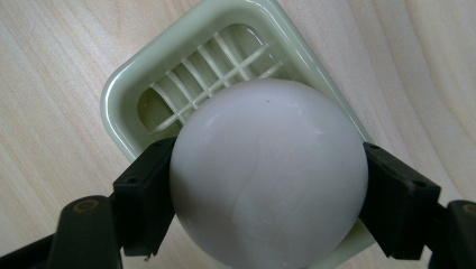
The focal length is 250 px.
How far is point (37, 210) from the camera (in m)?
0.140
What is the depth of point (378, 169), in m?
0.076
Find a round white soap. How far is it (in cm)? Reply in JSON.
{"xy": [268, 165], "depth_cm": 6.8}
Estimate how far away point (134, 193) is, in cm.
6.4
